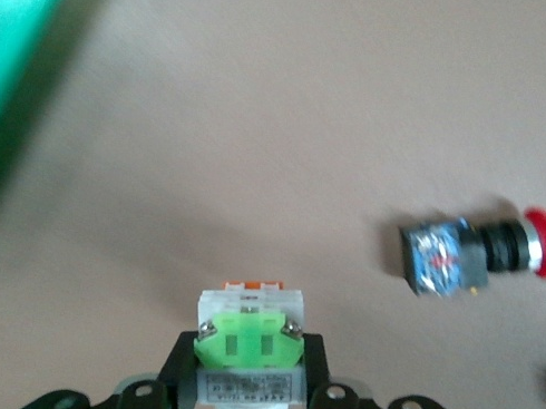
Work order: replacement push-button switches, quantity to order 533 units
Depth check: is the point @ (x=249, y=347) in front of the surface at (x=450, y=17) from the camera's point of view? (yes/no) Answer: yes
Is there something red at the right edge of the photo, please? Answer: Yes, there is a red part at the right edge.
Report the depth value at the surface at (x=57, y=116). Roughly is fine. Answer: about 25 cm
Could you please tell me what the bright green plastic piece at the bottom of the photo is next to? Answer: It is attached to a whitish block, between two black arm-like parts.
Determine the distance from the surface at (x=322, y=222) to the point @ (x=249, y=347). Roughly is fine. Answer: about 12 cm
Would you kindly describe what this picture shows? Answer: A plain, pale surface holds a dark component with a red end at the right, while a black and whitish device with a bright green part is at the bottom and a blurry green shape is in the top left corner.
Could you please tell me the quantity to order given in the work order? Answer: 533 units
